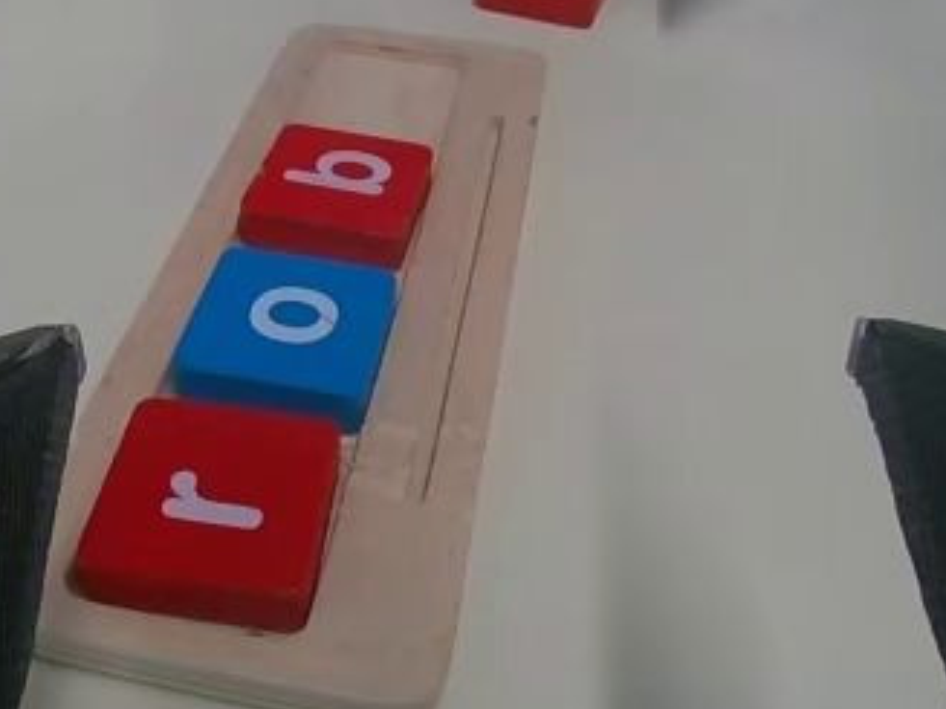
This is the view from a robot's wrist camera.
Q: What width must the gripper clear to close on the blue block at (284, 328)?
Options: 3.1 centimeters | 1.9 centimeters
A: 3.1 centimeters
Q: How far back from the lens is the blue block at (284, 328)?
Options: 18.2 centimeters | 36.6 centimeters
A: 18.2 centimeters
